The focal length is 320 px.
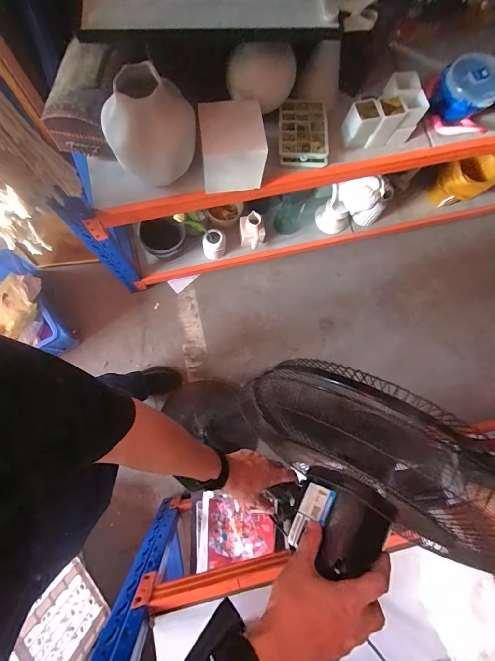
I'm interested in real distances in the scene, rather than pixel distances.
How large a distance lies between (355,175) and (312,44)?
0.338m

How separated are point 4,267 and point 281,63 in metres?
1.148

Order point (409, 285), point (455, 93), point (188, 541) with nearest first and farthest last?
point (455, 93) < point (188, 541) < point (409, 285)

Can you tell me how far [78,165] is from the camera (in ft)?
2.585

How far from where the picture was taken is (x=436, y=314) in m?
1.432

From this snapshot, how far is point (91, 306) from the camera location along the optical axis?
132.7 cm

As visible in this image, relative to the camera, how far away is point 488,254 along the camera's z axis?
153.9cm

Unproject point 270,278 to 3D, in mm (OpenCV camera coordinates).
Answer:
(94, -233, 1424)

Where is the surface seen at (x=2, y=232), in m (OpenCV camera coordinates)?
(-0.441, -0.176, 0.535)

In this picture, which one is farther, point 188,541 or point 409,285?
point 409,285

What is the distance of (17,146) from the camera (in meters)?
0.434

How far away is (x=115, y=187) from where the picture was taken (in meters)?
0.816

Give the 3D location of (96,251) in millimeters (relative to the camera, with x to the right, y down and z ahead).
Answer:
(-452, -238, 916)

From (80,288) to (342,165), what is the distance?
1105 millimetres

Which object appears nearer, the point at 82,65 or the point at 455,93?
the point at 82,65

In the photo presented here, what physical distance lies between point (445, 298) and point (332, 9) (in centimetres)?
122.5

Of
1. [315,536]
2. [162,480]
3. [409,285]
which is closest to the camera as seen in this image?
[315,536]

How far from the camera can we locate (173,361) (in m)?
1.341

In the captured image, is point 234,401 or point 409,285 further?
point 409,285

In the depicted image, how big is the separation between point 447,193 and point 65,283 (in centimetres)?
157.2

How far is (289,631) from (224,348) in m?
1.074

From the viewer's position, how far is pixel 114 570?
1173 millimetres

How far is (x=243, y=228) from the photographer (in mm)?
1230
